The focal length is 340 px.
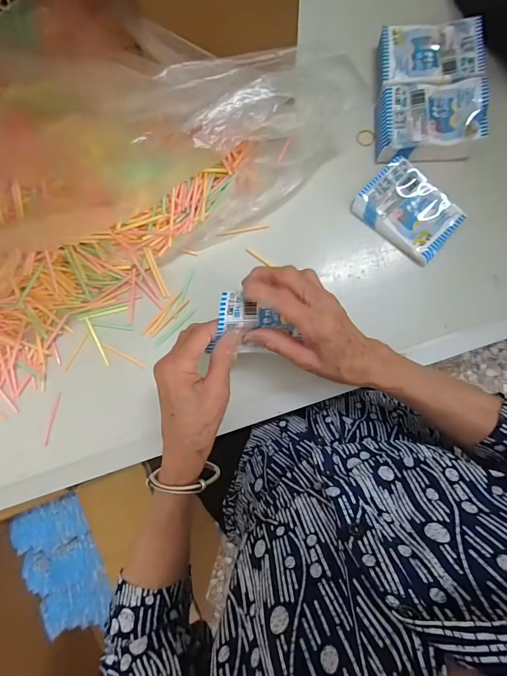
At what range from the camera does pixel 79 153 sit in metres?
0.350

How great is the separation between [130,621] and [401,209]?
48.7 cm

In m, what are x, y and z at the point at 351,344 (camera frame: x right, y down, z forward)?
(0.085, 0.005, 0.298)

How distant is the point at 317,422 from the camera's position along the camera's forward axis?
43.2 centimetres

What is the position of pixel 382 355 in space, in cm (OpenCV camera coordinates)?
(12.0, 1.7, 32.0)

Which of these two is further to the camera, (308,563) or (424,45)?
(424,45)

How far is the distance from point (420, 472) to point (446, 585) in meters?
0.099

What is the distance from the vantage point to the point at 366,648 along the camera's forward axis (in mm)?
188

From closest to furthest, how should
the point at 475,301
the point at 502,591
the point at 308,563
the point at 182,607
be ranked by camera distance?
the point at 502,591
the point at 308,563
the point at 182,607
the point at 475,301

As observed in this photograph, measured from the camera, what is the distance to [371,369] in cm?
31.0

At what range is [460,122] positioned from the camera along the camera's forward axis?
0.371 meters

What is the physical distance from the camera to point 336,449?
1.176ft

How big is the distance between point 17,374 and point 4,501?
0.148 meters

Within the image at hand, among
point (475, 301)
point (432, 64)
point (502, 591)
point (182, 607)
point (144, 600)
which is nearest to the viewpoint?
point (502, 591)

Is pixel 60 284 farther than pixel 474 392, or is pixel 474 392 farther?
pixel 60 284

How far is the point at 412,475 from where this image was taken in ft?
0.961

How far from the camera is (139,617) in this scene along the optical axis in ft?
0.963

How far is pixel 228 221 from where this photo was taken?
388mm

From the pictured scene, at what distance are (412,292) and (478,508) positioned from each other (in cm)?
51.0

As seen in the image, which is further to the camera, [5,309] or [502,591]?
[5,309]

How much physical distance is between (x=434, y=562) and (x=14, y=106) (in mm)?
508

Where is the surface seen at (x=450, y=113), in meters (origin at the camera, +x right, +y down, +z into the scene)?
(0.215, -0.245, 0.375)

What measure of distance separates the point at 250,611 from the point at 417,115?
0.503 meters
